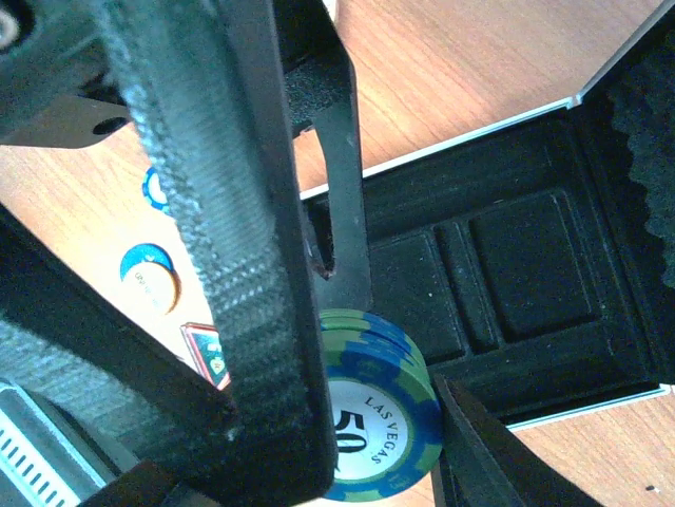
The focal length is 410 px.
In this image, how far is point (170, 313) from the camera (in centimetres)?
35.4

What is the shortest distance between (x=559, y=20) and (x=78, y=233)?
1.399 feet

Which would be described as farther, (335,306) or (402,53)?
(402,53)

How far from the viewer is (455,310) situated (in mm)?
305

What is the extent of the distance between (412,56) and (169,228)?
24.2cm

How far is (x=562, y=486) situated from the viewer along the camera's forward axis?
5.5 cm

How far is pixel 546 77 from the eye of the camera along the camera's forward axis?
30.3 centimetres

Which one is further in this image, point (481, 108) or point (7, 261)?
point (481, 108)

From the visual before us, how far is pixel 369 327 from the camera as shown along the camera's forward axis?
0.086m

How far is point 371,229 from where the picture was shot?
0.318 metres

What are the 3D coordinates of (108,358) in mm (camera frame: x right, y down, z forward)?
(-29, 13, 52)

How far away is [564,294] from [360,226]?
0.240 metres

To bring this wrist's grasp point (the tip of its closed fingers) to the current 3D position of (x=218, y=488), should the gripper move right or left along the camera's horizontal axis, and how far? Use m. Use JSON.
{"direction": "left", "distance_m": 0.018}

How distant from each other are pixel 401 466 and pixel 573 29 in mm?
350

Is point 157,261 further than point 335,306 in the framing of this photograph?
Yes

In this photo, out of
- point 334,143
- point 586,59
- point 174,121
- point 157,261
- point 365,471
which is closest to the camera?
point 174,121

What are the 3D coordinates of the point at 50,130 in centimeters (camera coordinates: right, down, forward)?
(-6.1, -2.6, 8.7)

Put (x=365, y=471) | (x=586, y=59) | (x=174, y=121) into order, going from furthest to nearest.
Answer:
1. (x=586, y=59)
2. (x=365, y=471)
3. (x=174, y=121)

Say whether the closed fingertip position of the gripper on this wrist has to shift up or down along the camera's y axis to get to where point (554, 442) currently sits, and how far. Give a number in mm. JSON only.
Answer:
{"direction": "down", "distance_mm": 111}

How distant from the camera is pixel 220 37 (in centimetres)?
3.6

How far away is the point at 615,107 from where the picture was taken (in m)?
0.242

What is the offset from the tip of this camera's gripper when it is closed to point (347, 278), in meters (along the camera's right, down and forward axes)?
(0.002, -0.026, 0.029)

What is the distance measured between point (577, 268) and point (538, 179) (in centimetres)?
7.1

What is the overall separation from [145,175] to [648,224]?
0.373m

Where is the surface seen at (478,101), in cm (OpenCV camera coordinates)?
(10.6, -11.4, 31.1)

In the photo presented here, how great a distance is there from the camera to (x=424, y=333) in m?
0.316

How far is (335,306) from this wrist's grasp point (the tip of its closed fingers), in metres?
0.035
